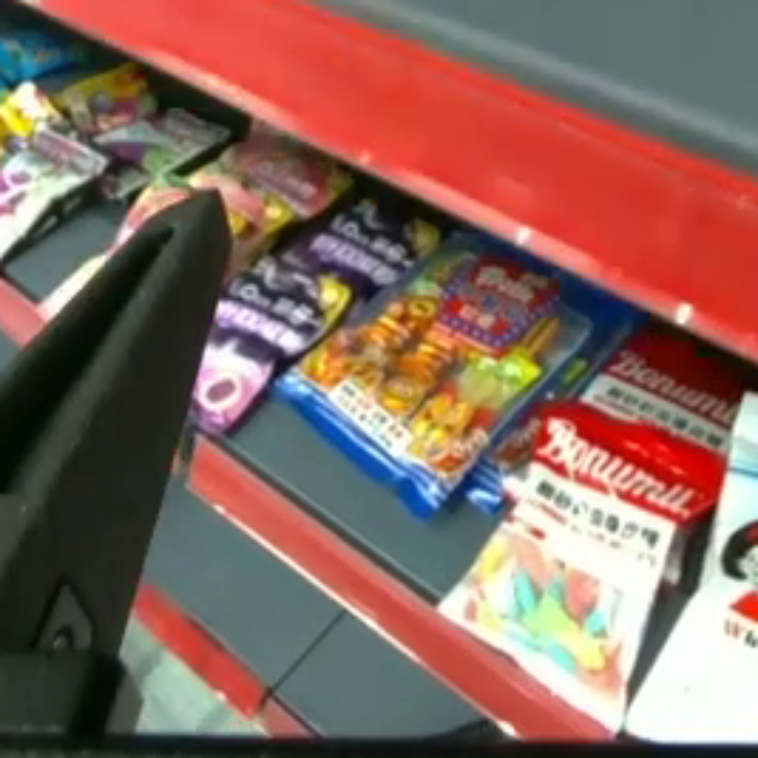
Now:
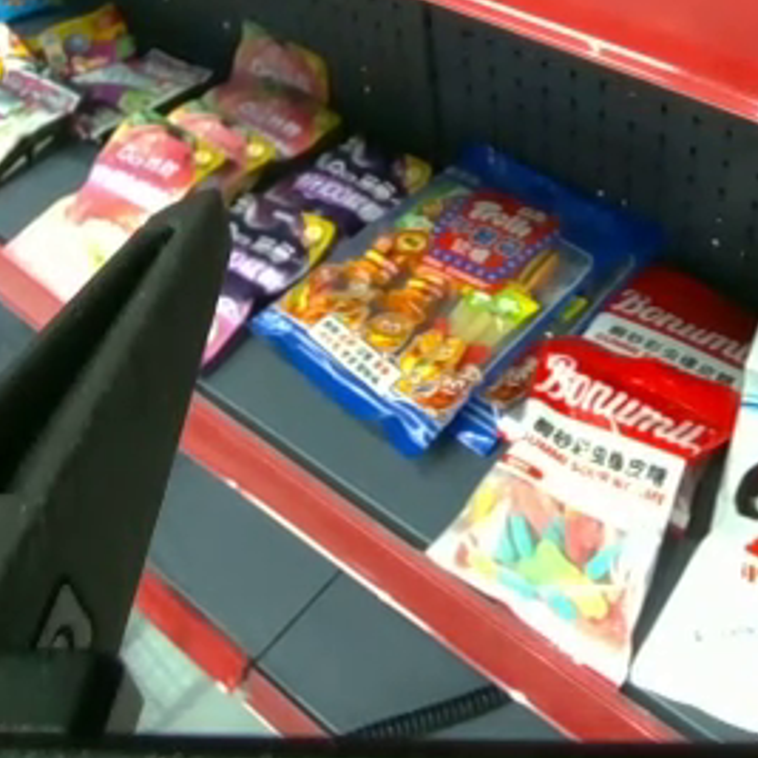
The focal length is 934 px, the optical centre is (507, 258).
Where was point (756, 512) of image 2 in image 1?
[740, 572]
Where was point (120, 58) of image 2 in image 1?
[142, 115]
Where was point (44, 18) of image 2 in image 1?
[68, 74]
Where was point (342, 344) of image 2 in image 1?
[359, 408]
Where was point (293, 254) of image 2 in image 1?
[311, 316]
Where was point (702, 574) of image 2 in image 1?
[690, 630]
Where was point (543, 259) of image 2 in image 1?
[545, 324]
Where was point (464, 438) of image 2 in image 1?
[472, 497]
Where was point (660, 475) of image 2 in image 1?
[652, 537]
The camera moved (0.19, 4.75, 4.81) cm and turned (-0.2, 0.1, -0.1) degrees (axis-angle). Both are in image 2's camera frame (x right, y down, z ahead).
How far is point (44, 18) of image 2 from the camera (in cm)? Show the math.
Match in image 1: (68, 74)
Lens distortion: small
With the camera's turn undone = (68, 74) rotated by (0.2, -0.1, 0.1) degrees = (66, 70)
Shift in y = 70 − 18 = 52 px
Pixels from centre = 70 − 258 = -188 px
Depth = (focal length × move down − pixels from centre × move ahead) / shift = (934 × 4.75 − (-188) × 4.81) / 52 = (4436.5 − (-904.28)) / 52 = 5340.78 / 52 = 102.7 cm
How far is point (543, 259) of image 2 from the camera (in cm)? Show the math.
Match in image 1: (545, 324)
Lens distortion: small
With the camera's turn undone = (545, 324) rotated by (0.2, -0.1, 0.1) degrees = (543, 321)
Shift in y = 321 − 259 = 62 px
Pixels from centre = 321 − 258 = 63 px
Depth = (focal length × move down − pixels from centre × move ahead) / shift = (934 × 4.75 − 63 × 4.81) / 62 = (4436.5 − 303.03) / 62 = 4133.47 / 62 = 66.7 cm
